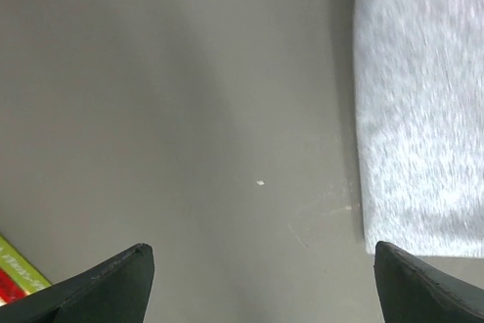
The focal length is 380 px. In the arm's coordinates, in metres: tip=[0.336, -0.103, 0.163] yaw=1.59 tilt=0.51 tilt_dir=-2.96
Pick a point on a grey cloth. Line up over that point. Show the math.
Grey cloth: pixel (462, 46)
Spot straight below the gripper: (281, 158)
Gap right in the picture ≈ 0.106 m
Gap up in the picture ≈ 0.076 m
Picture right, in the arm's axes = (cos(yaw), sin(yaw)) = (cos(1.59), sin(1.59)) = (-0.019, 1.000)
Picture up, in the arm's axes = (-sin(yaw), cos(yaw)) = (-1.000, -0.019)
Move = gap right × picture right + gap up × picture up = 0.106 × (-0.019, 1.000) + 0.076 × (-1.000, -0.019) = (-0.078, 0.105) m
New position = tip + move = (0.336, -0.103) + (-0.078, 0.105) = (0.258, 0.002) m
Distance to move = √((-0.078)² + 0.105²) = 0.131 m
Already lined up (within 0.02 m)? 0.131 ≥ 0.02, so no
